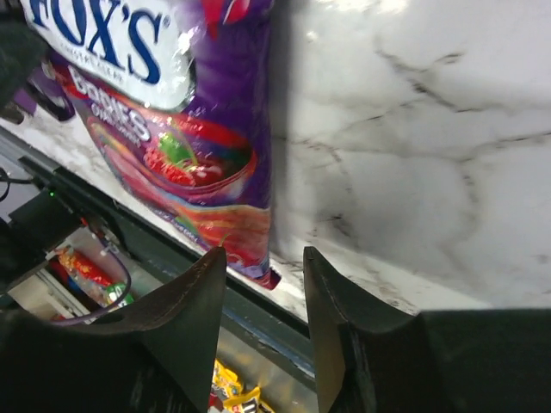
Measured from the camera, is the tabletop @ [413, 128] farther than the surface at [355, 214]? No
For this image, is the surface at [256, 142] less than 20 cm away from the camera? Yes
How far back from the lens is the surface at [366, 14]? Its depth is about 8.0 cm.
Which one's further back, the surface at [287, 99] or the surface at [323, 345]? It's the surface at [287, 99].
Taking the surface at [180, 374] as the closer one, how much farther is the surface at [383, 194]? The surface at [383, 194] is 4.1 cm farther back.
